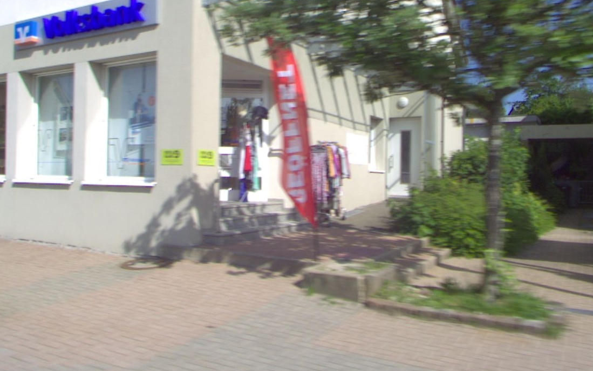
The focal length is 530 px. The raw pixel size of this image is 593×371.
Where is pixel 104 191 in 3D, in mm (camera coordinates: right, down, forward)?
(-3112, 102, 8440)

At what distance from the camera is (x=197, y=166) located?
25.1ft

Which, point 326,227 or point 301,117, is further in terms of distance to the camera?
point 326,227

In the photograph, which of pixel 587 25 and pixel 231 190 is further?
pixel 231 190

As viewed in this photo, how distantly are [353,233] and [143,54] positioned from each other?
4696 mm

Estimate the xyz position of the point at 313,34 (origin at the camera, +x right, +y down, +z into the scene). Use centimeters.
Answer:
(15, -137, 497)

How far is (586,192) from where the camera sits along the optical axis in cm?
2438

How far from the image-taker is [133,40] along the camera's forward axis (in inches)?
319

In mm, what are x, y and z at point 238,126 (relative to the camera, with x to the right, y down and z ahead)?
(-1344, -1312, 12019)

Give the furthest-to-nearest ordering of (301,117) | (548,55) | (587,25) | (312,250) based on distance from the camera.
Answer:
1. (312,250)
2. (301,117)
3. (548,55)
4. (587,25)

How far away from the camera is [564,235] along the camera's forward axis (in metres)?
12.9

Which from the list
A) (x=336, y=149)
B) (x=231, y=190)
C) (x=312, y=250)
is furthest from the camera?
(x=231, y=190)

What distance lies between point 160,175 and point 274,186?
3179 mm

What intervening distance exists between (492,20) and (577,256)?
656cm

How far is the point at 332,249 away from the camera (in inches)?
306

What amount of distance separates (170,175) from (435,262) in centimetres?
415

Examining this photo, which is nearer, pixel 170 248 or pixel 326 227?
pixel 170 248

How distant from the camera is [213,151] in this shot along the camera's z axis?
8.00 meters

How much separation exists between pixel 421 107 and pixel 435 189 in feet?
15.9

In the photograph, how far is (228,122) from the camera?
12822mm

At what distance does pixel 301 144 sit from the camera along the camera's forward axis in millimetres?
6142

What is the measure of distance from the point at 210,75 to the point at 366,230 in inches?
168

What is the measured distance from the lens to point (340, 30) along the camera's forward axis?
462 cm
